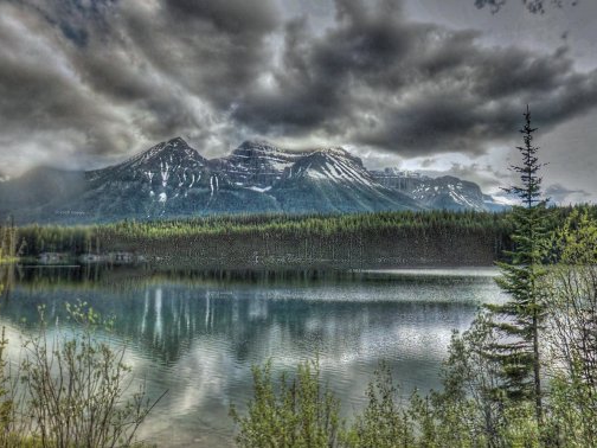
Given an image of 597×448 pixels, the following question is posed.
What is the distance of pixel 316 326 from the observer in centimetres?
5704

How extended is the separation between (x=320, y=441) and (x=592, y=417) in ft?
27.5

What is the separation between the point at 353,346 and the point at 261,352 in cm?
976

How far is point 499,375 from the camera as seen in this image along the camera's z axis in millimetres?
22062

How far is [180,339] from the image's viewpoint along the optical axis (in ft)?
170

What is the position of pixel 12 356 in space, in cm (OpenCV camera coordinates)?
(-2664, 1234, 4142)

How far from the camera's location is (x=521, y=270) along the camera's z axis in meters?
22.8

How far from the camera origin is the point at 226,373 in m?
37.8

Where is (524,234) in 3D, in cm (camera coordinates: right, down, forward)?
(1279, 58, 2397)

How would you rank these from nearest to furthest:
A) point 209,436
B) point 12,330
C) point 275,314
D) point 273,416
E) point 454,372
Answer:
point 273,416 < point 454,372 < point 209,436 < point 12,330 < point 275,314

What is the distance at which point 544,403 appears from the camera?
24044mm

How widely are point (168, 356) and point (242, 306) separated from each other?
32.8m

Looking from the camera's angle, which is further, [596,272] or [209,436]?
[209,436]

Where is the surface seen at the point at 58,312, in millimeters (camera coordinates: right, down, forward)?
(-37608, 13892, 69445)

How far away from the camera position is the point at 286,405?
10253 mm

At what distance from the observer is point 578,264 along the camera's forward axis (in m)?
15.5

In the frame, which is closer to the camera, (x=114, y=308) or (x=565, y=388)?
(x=565, y=388)

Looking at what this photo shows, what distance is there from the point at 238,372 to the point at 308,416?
2987 cm

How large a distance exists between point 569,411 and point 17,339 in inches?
2150

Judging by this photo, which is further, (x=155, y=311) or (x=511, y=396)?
(x=155, y=311)

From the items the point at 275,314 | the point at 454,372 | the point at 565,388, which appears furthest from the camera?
the point at 275,314

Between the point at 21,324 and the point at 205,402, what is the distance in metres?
40.5

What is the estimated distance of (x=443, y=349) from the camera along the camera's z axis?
43.2 metres
